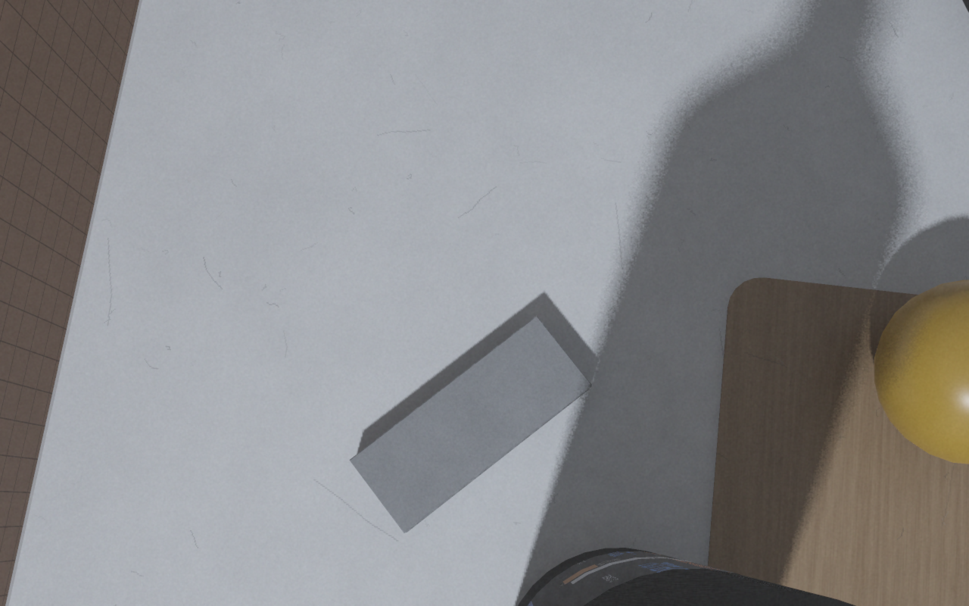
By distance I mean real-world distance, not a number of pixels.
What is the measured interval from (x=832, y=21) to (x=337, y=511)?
27.7 cm

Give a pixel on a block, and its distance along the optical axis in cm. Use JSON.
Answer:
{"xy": [470, 424], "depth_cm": 41.1}

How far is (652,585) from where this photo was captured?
239 mm

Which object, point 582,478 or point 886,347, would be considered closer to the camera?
point 886,347

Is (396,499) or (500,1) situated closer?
(396,499)

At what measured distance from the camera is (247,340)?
17.07 inches

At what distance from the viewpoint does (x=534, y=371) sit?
1.360ft

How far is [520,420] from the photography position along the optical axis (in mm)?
411

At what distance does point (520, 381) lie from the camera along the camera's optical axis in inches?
16.29

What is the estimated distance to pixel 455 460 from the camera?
16.09 inches

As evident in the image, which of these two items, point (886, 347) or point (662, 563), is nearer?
point (662, 563)

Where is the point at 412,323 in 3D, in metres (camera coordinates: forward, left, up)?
(0.435, 0.028, -0.008)

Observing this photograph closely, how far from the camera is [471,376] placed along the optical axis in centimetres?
41.4

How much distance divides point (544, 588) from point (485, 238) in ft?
0.461

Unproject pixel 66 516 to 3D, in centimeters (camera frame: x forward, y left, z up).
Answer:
(42.2, 15.7, -8.0)

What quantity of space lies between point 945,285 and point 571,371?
13.5cm

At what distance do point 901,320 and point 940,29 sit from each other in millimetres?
137

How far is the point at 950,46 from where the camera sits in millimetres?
455
